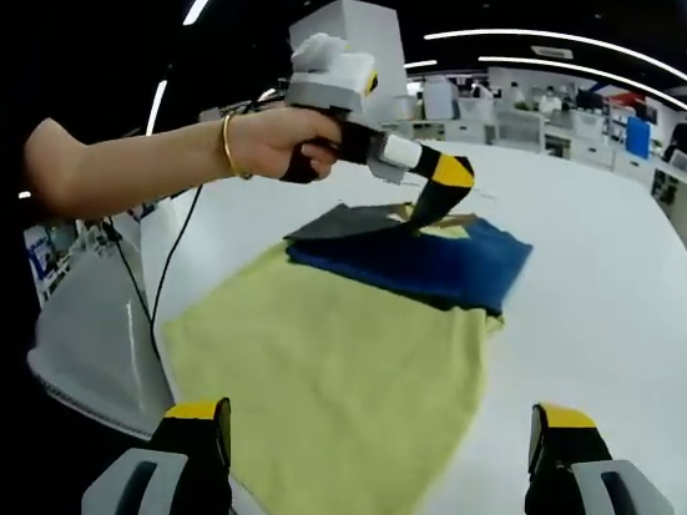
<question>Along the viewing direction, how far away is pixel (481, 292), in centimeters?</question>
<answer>22.7 cm</answer>
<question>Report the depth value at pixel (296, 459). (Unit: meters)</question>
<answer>0.144 m</answer>
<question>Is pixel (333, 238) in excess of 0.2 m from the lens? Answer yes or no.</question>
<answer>yes</answer>
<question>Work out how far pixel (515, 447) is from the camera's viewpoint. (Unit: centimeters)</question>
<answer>11.1 cm</answer>
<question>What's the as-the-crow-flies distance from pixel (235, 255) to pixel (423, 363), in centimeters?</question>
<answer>38.2 cm</answer>
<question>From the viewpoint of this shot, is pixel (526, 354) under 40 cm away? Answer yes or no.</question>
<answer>yes</answer>
